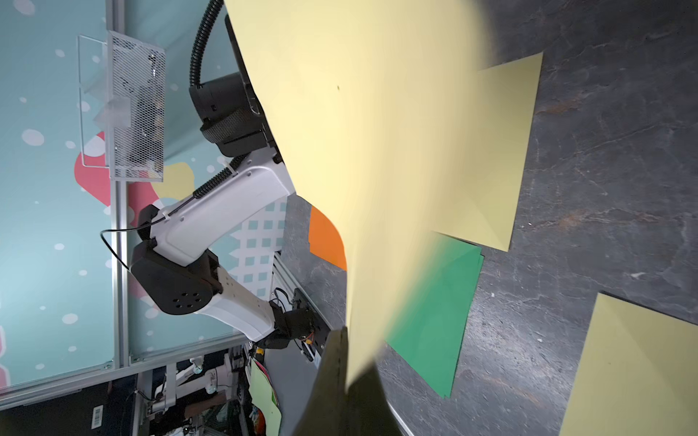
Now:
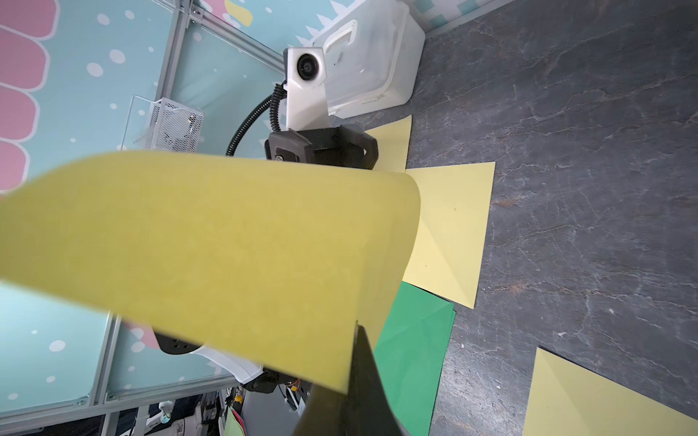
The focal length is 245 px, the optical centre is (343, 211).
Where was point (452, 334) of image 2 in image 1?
[480, 281]
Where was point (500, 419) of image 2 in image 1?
[542, 375]
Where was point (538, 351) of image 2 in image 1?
[599, 298]
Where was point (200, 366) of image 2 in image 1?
[217, 325]
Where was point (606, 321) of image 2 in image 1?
out of view
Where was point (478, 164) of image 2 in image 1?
[517, 60]
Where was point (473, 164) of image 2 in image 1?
[510, 63]
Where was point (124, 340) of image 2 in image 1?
[136, 308]
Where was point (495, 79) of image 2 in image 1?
out of view
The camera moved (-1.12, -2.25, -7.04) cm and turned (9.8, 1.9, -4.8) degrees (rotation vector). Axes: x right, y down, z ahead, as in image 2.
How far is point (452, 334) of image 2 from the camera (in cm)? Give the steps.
Same point in image 1: (480, 281)
Lens distortion: small, but non-square pixels can throw off triangulation
Estimated depth ≈ 34.7 cm
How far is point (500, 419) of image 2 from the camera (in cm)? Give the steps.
Same point in image 1: (542, 375)
Lens distortion: small, but non-square pixels can throw off triangulation
Estimated depth ≈ 28.7 cm
